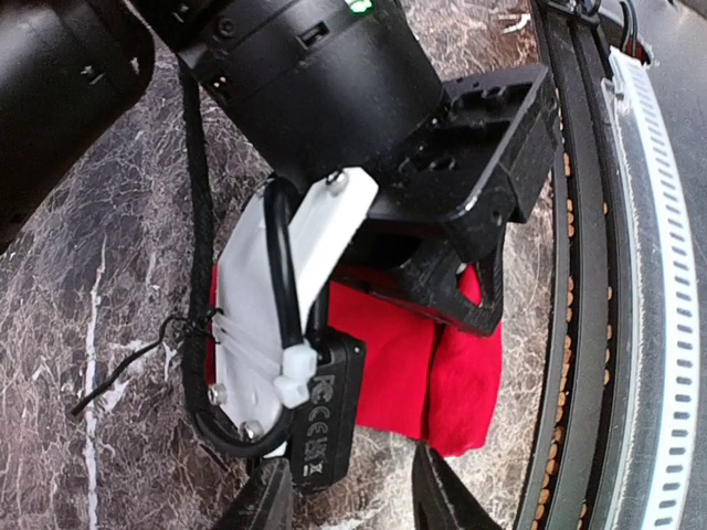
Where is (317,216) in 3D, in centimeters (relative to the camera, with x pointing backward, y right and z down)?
(-8.2, -0.6, -1.1)

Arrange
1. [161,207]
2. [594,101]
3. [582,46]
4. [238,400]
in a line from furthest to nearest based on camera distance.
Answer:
[582,46], [594,101], [161,207], [238,400]

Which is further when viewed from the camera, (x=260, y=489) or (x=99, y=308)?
(x=99, y=308)

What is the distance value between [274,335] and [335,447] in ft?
0.133

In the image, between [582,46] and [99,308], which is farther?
[582,46]

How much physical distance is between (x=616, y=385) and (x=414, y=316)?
12.5 cm

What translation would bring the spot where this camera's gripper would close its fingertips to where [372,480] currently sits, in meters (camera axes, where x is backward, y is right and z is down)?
(-0.058, 0.010, 0.042)

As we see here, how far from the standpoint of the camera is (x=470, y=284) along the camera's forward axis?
154 millimetres

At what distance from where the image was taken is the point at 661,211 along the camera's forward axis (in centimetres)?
19.7

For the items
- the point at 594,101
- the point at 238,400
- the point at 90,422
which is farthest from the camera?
the point at 594,101

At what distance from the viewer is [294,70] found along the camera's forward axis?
73 mm

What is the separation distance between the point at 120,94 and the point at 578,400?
0.220m

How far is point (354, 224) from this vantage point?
79 millimetres

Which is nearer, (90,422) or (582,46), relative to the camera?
(90,422)

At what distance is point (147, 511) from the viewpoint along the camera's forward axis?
13.7 cm

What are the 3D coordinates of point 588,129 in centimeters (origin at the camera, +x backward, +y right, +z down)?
(-22.2, 17.5, -9.8)

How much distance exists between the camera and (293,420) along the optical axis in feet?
0.282

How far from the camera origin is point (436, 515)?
0.208 ft

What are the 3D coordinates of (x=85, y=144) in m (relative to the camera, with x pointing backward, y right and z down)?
(-0.070, -0.059, -0.028)

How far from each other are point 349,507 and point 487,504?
65 millimetres

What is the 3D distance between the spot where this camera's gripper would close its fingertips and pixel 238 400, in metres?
0.035

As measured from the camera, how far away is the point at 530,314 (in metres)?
0.176

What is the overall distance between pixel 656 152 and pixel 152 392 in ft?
1.208

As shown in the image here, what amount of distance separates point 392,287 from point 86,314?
0.540ft

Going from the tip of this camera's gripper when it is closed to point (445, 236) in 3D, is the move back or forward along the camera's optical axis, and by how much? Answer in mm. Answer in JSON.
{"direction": "back", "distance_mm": 21}

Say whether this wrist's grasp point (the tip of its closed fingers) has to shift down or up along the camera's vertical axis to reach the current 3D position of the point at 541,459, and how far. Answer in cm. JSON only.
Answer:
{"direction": "down", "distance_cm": 4.2}

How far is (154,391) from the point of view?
6.20 inches
